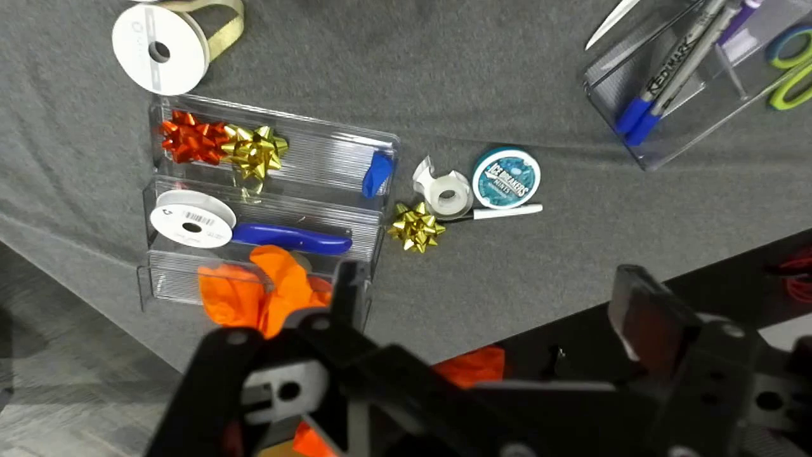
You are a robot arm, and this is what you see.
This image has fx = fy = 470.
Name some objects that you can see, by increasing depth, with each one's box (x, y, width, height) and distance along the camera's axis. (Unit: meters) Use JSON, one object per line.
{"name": "white ribbon spool", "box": [112, 0, 132, 95], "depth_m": 0.450}
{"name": "clear plastic organizer", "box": [584, 0, 228, 171], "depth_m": 0.483}
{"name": "blue marker", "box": [615, 0, 111, 133], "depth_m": 0.483}
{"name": "blue plastic handle", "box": [615, 97, 38, 36], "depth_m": 0.484}
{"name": "red gift bow", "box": [161, 110, 69, 55], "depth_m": 0.487}
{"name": "blue plastic handle", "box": [625, 112, 37, 34], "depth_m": 0.500}
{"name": "blue marker", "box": [625, 0, 117, 146], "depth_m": 0.505}
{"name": "gold gift bow", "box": [220, 124, 69, 59], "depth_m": 0.506}
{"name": "orange cloth", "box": [198, 246, 134, 92], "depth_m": 0.519}
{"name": "clear plastic organizer", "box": [150, 95, 250, 115], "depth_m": 0.532}
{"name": "teal mint tin", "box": [472, 147, 68, 62], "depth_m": 0.537}
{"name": "blue plastic handle", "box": [232, 223, 120, 32], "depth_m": 0.549}
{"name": "clear plastic tray", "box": [138, 96, 261, 232], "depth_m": 0.552}
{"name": "clear tape roll", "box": [412, 156, 61, 64], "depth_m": 0.567}
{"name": "gold gift bow", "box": [388, 202, 58, 51], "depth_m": 0.574}

